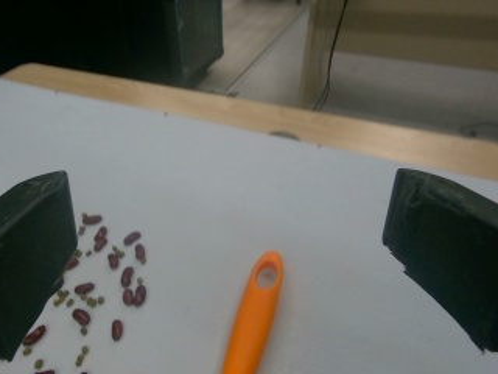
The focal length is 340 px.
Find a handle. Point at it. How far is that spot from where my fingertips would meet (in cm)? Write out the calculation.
Where the fingertips would meet: pixel (231, 206), depth ≈ 11.2 cm
Handle: pixel (257, 307), depth ≈ 22.8 cm
Ahead = object depth − fingertip depth = 22.8 − 11.2 = 11.6 cm
Right of the fingertips ≈ 2.7 cm
Down from the fingertips ≈ 7.5 cm
Straight-line distance = √(ahead² + right² + down²) = √(11.6² + 2.7² + 7.5²) = 14.1 cm
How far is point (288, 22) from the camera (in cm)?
268.0
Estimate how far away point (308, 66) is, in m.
1.484
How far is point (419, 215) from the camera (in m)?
0.079
